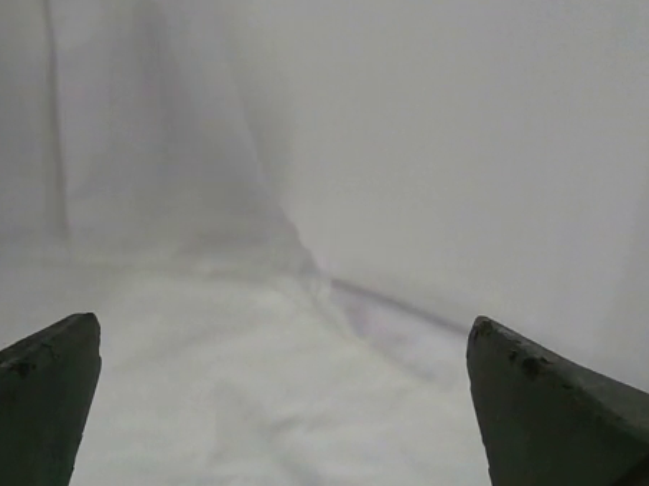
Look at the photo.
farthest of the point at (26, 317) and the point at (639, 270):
The point at (639, 270).
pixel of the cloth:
(277, 446)
